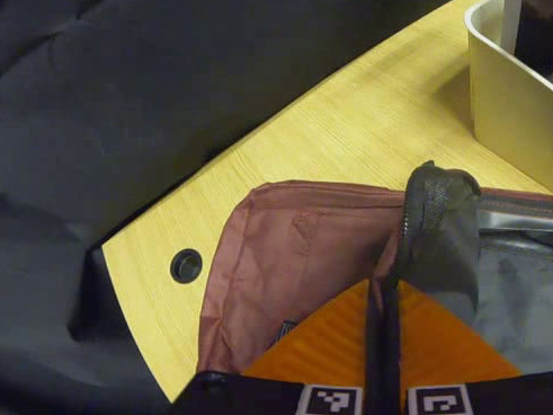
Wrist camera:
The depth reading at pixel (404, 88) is 48 cm.
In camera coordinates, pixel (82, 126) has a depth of 36 cm.
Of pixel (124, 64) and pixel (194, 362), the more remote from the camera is pixel (194, 362).
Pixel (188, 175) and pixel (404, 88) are 37 cm apart.
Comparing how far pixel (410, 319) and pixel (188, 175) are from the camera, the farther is pixel (188, 175).
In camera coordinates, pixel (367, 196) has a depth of 34 cm.
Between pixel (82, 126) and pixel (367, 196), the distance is 32 cm.
